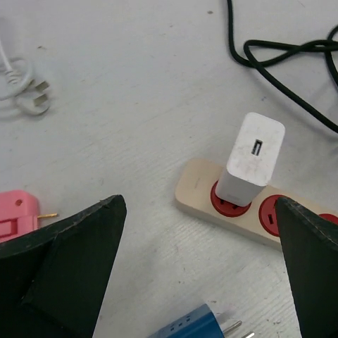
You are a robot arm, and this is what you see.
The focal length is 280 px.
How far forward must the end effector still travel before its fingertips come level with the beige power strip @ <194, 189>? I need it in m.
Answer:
~0.059 metres
